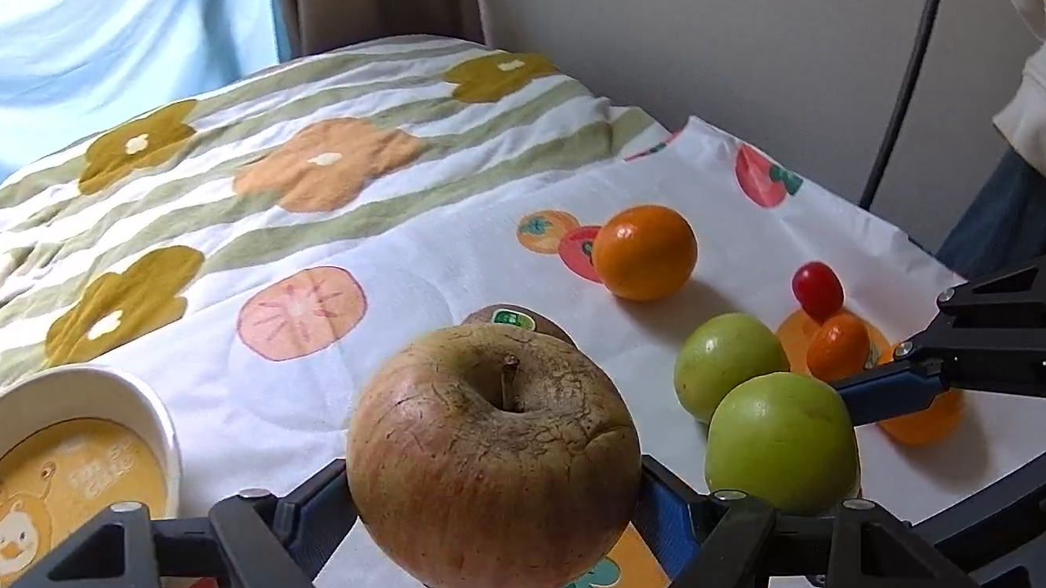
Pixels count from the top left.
Query: how wide the large wrinkled red-brown apple near <492, 455> is (m)?
Result: 0.066
Query: How far would I have to move to get from the green apple near <781, 434> to the large wrinkled red-brown apple near <492, 455> in a straight line (m)?
Result: 0.089
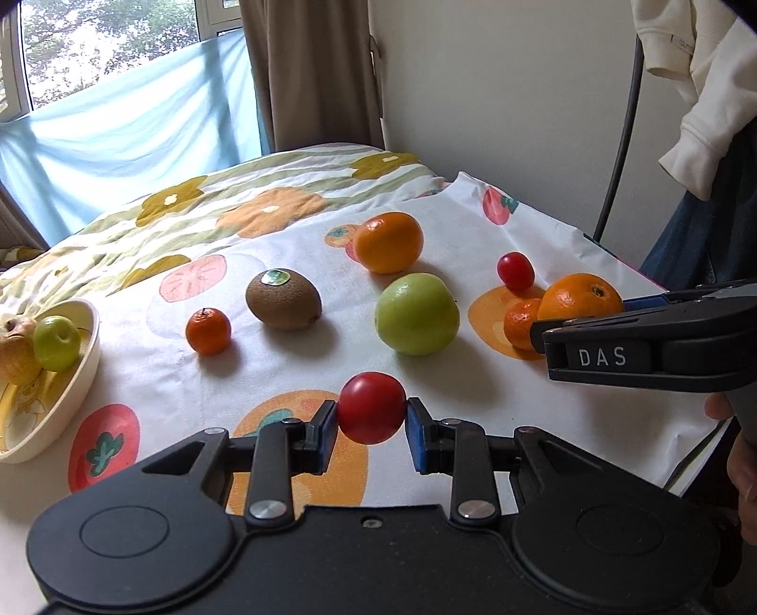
Query: how wide the green apple near <416, 310> is (m)?
Result: 0.052
Query: How far would I have to move to get from the green apple near <416, 310> to the cherry tomato near <372, 404> in a straight line (m)?
Result: 0.085
